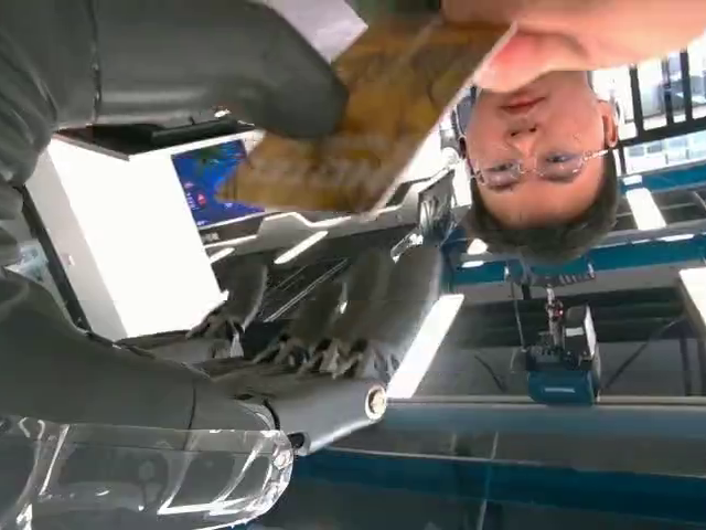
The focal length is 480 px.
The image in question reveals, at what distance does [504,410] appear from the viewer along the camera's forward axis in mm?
2218

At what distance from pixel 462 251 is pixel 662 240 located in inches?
65.44

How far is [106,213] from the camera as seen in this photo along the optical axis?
310.5 cm

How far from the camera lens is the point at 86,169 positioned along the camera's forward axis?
302.9 centimetres

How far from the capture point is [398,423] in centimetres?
251.5

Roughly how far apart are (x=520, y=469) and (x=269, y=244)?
5.03m

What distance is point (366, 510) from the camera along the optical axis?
7.096ft

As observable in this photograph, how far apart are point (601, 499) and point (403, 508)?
0.82 metres

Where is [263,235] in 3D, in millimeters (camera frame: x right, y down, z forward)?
(-1240, -401, 6528)

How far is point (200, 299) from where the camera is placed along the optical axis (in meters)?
3.62

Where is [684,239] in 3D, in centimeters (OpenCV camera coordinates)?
(235.8, -18.5, 342.2)

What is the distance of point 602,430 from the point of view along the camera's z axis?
2.06m

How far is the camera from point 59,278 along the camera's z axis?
10.650 ft

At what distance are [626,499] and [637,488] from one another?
2.64 inches

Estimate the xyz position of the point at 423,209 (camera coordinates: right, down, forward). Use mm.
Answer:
(704, -565, 4865)

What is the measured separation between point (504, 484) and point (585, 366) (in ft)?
1.97

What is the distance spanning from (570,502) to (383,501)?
0.80 meters

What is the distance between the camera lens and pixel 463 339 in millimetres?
3364
